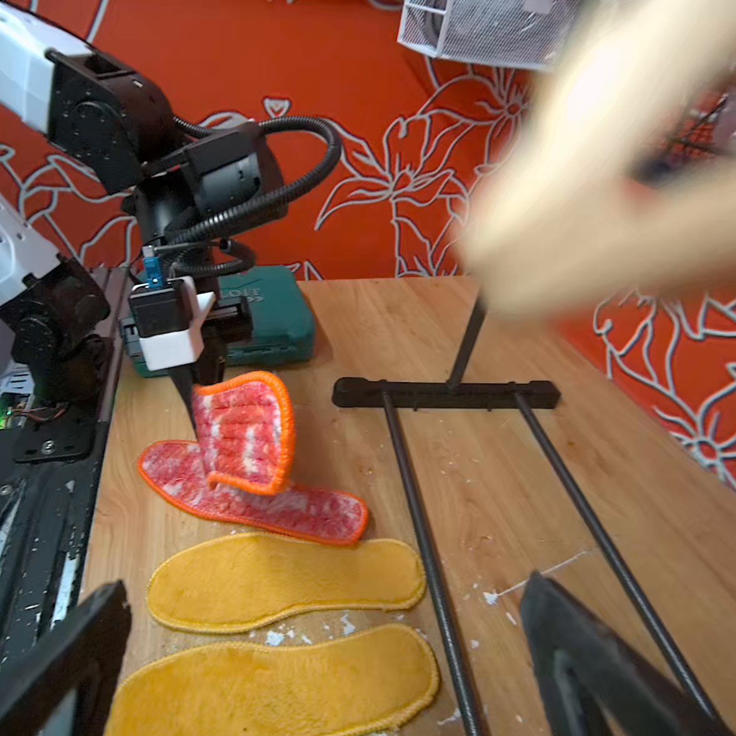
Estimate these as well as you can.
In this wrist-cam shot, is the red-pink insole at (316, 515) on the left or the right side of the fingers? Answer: left
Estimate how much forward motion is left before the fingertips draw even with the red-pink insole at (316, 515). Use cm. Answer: 24.5 cm
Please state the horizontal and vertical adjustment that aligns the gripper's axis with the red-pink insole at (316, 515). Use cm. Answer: left 1.3 cm and down 22.0 cm
